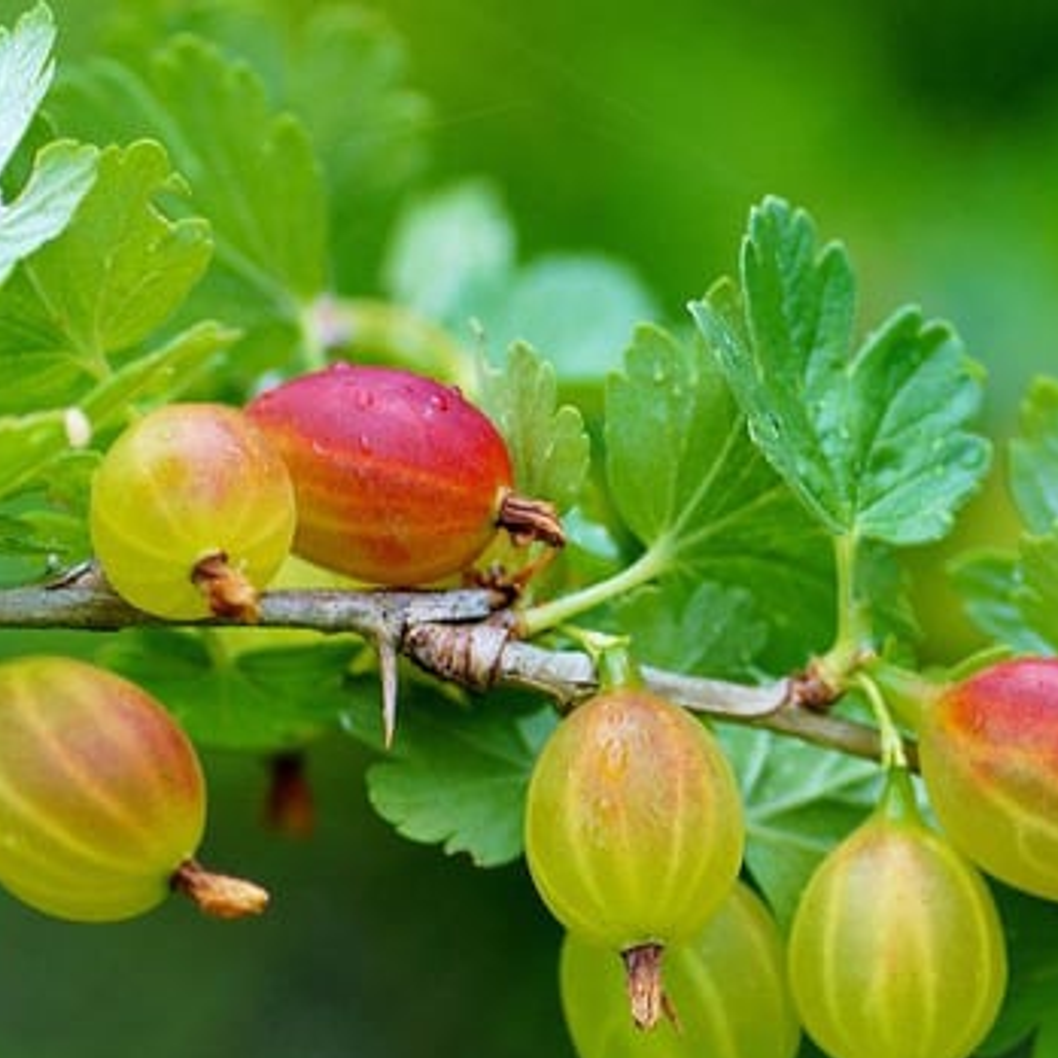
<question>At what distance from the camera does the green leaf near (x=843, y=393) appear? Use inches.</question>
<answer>9.5</answer>
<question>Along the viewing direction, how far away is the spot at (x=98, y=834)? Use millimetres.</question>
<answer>223</answer>
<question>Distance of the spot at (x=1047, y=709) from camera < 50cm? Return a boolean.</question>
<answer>True</answer>
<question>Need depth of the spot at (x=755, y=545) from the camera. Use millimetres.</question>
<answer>250</answer>
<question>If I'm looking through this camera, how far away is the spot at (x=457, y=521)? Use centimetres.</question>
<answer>23.3</answer>
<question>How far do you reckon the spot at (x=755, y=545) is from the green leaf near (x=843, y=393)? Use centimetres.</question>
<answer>1.4</answer>
